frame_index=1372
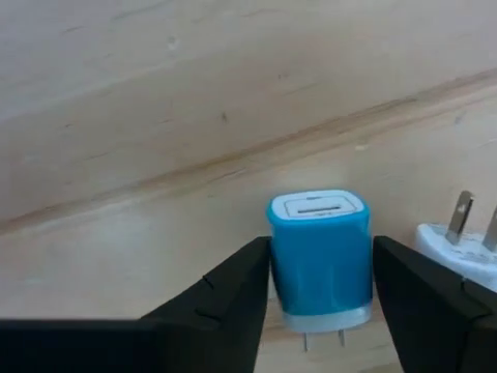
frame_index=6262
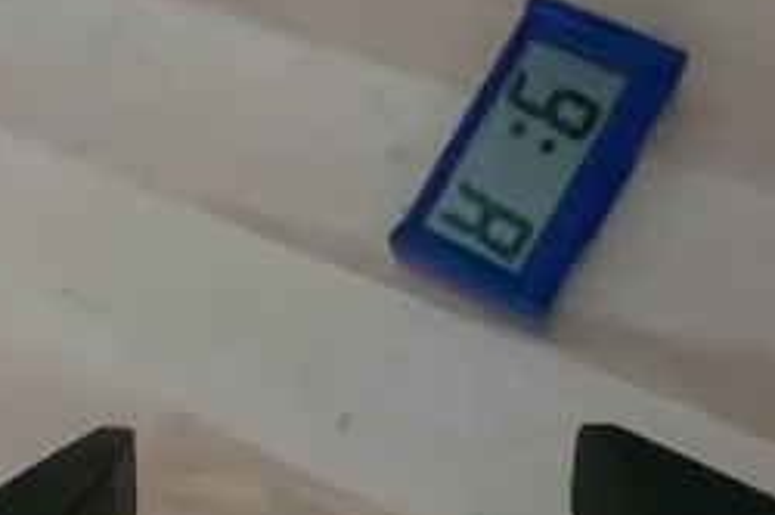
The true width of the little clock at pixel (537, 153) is 34 mm.
